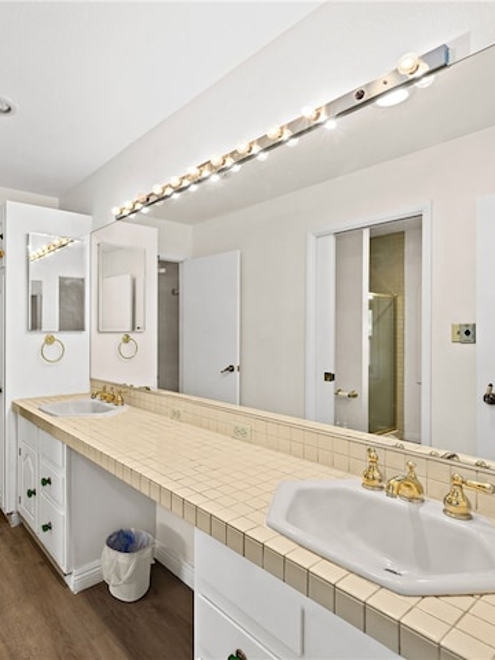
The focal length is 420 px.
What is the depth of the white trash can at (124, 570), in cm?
190.1
